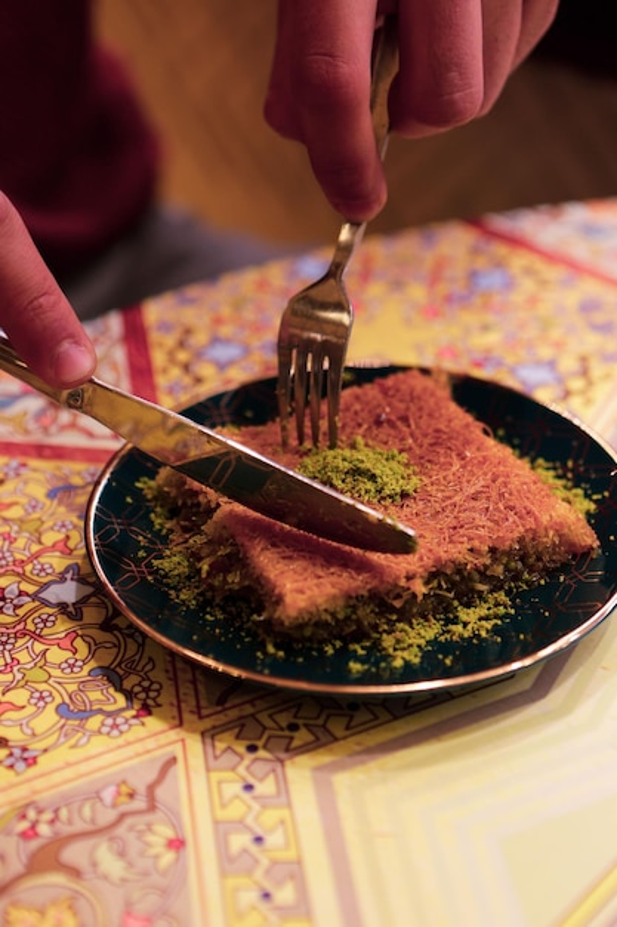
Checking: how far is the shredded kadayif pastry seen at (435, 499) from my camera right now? about 17.4 in
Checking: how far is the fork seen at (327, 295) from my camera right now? about 18.8 in
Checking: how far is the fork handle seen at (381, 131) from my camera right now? about 19.2 in
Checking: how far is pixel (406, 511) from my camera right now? about 17.2 in
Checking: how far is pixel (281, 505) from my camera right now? about 16.5 in
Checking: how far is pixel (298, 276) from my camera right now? about 25.0 in
